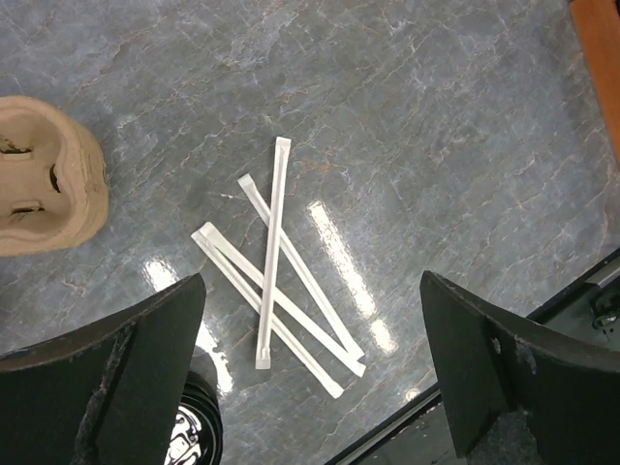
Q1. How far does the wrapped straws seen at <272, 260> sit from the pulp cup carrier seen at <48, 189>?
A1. 0.202 m

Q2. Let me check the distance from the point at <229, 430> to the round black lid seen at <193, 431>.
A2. 0.081 m

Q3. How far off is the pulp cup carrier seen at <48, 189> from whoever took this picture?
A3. 0.291 m

